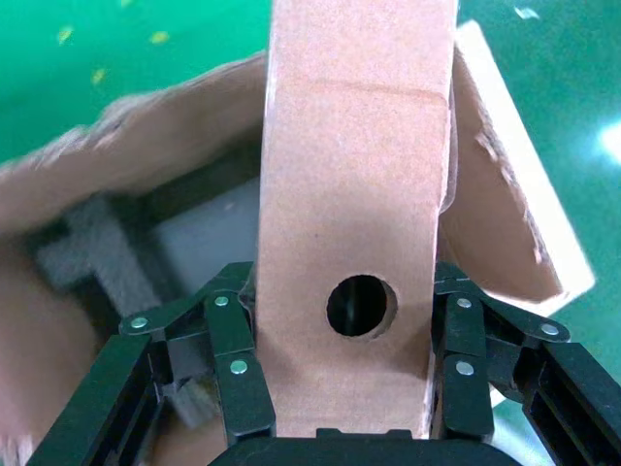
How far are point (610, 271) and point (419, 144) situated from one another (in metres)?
0.56

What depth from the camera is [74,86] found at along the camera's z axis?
444mm

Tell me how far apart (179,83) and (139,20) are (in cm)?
7.4

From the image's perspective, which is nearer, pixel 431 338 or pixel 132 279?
pixel 431 338

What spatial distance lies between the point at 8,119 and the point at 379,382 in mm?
488

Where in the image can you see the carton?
(506, 223)

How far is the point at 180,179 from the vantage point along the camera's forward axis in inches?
18.32

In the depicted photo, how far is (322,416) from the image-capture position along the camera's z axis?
4.62 inches

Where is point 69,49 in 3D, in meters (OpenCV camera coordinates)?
(-0.249, -0.190, 0.441)

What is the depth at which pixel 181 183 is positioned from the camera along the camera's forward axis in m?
0.47

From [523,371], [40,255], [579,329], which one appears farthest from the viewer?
[579,329]

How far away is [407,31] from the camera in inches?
4.40

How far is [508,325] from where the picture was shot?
0.11 metres

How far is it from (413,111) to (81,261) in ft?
1.26

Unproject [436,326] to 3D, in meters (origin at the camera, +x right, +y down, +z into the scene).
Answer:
(0.036, 0.027, 0.120)

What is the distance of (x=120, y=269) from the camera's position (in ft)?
1.34

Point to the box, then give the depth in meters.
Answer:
(355,175), 0.113 meters

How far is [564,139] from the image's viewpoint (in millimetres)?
516

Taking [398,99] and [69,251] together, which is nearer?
[398,99]
